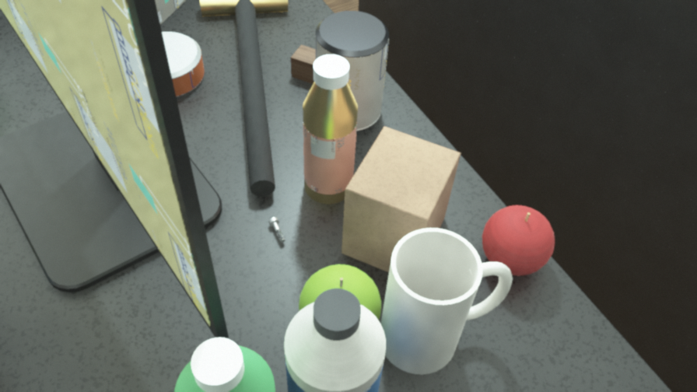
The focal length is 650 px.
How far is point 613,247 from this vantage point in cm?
96.0

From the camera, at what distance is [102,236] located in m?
0.597

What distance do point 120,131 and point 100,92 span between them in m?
0.026

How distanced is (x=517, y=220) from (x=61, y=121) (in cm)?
48.1

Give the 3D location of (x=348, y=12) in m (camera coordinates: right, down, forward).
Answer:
(0.000, -0.189, 0.665)

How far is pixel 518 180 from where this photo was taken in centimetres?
111.2

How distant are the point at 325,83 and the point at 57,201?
0.290 m

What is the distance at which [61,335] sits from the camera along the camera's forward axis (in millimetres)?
543

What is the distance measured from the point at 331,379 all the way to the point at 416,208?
0.168 meters

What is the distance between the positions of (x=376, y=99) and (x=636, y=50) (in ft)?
1.146

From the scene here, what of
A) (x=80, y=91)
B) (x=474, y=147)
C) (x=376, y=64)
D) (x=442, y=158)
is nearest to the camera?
(x=80, y=91)

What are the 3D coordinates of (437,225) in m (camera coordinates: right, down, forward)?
(0.083, 0.027, 0.600)

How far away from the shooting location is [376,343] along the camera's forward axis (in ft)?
1.403

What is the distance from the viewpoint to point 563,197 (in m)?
1.021

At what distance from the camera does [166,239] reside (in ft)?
1.428

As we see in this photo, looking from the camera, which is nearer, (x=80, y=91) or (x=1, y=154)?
(x=80, y=91)

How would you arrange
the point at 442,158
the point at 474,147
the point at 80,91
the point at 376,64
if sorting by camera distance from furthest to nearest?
the point at 474,147
the point at 376,64
the point at 442,158
the point at 80,91

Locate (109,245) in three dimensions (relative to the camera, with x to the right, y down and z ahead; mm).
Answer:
(-218, 45, 590)

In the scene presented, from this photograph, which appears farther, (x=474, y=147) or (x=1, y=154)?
(x=474, y=147)

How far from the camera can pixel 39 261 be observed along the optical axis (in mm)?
578

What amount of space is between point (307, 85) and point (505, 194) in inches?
21.19

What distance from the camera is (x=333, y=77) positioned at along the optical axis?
532 mm
